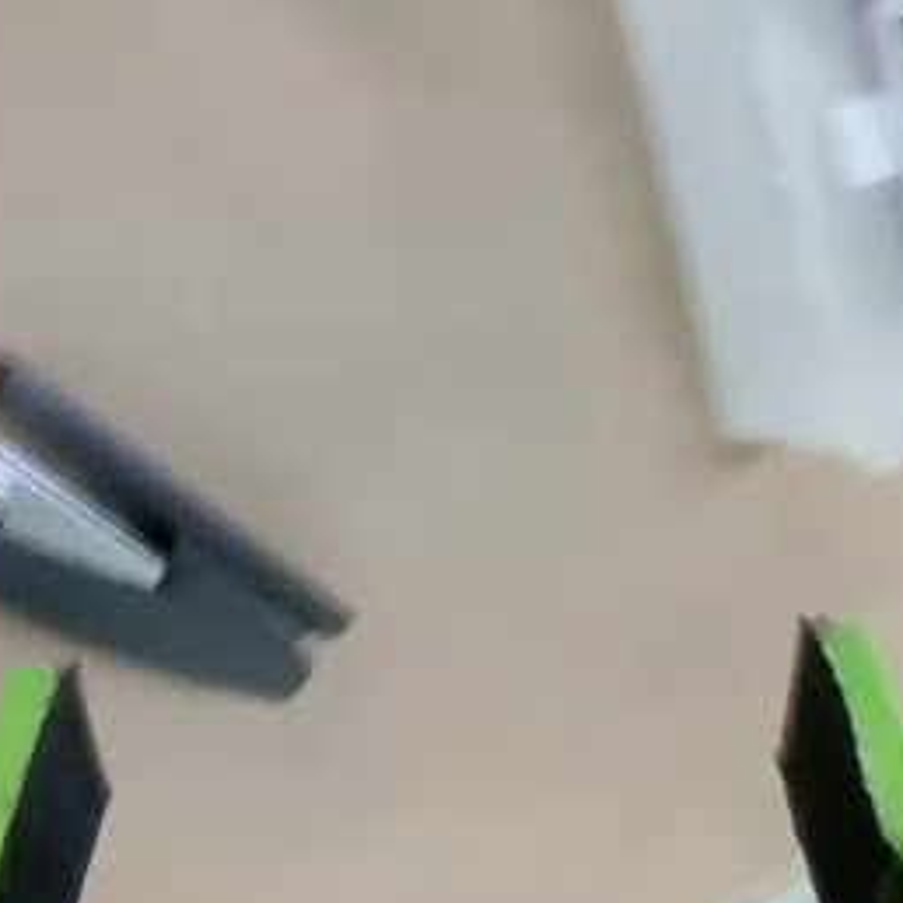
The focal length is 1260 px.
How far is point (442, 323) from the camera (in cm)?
40.1
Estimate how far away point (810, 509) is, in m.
0.481
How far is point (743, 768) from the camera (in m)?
0.460
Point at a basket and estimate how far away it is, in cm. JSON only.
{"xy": [740, 190], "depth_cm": 42.0}
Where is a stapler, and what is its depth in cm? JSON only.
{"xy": [117, 551], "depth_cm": 31.8}
